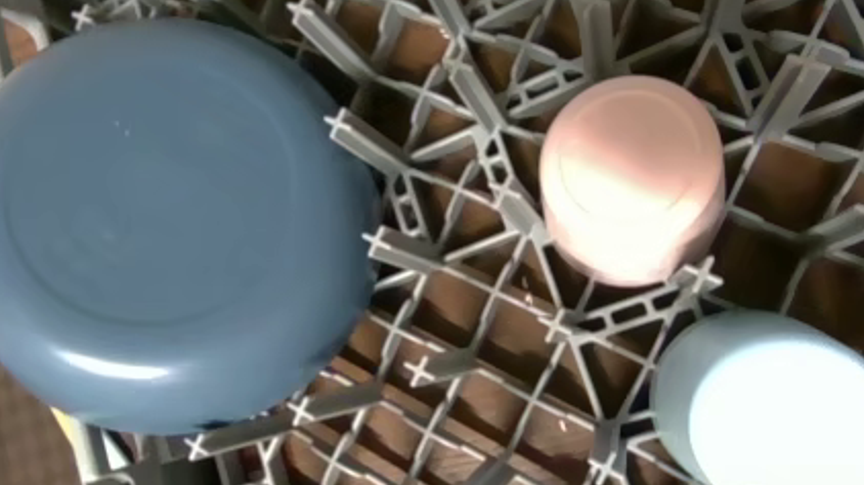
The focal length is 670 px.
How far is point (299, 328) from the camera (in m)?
0.28
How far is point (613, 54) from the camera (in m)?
0.27
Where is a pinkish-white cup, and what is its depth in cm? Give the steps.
Position in the image: (631, 174)
Opposite edges: (541, 181), (723, 181)
Size in the image = 723 − 541 = 182 px
Physical size ≈ 5.7 cm
Distance from the camera = focal length × physical size ÷ size in the image = 670 × 5.7 ÷ 182 = 21.0 cm
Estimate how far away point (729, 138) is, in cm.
29.7
